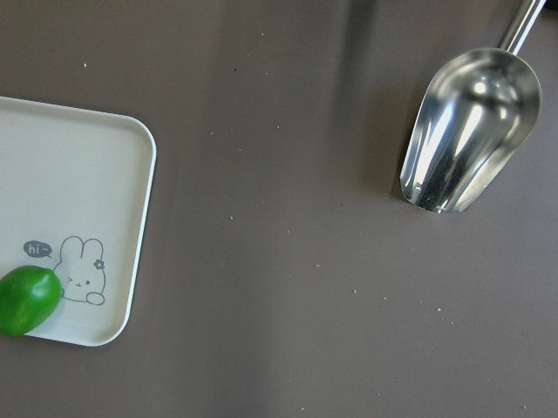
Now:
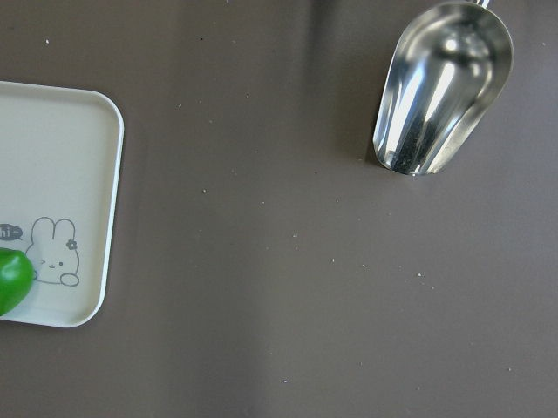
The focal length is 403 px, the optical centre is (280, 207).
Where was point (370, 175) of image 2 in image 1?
[394, 209]
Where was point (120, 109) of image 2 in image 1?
[153, 134]
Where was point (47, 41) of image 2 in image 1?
[85, 64]
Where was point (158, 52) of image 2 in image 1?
[192, 80]
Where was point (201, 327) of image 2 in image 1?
[222, 351]
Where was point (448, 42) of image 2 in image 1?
[477, 85]
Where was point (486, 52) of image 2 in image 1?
[514, 97]
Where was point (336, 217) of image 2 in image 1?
[360, 249]
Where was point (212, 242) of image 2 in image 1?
[236, 268]
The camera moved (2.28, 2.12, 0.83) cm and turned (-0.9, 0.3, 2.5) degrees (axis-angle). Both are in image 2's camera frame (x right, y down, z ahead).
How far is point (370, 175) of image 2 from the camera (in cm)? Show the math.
In image 1: (394, 209)
Lens distortion: small
Corrected for the turn = (394, 209) rotated by (0.9, -0.3, -2.5) degrees = (392, 198)
Disparity in y = 198 − 175 = 23 px
Pixels from centre = 198 − 207 = -9 px
Depth = (focal length × move down − pixels from centre × move ahead) ÷ disparity = (403 × 2.12 − (-9) × 0.83) ÷ 23 = (854.36 − (-7.47)) ÷ 23 = 861.83 ÷ 23 = 37.5 cm
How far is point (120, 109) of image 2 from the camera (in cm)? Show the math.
In image 1: (153, 134)
Lens distortion: small
Corrected for the turn = (153, 134) rotated by (0.9, -0.3, -2.5) degrees = (147, 133)
Disparity in x = 147 − 120 = 27 px
Pixels from centre = 147 − 280 = -133 px
Depth = (focal length × move right − pixels from centre × move ahead) ÷ disparity = (403 × 2.28 − (-133) × 0.83) ÷ 27 = (918.84 − (-110.39)) ÷ 27 = 1029.23 ÷ 27 = 38.1 cm
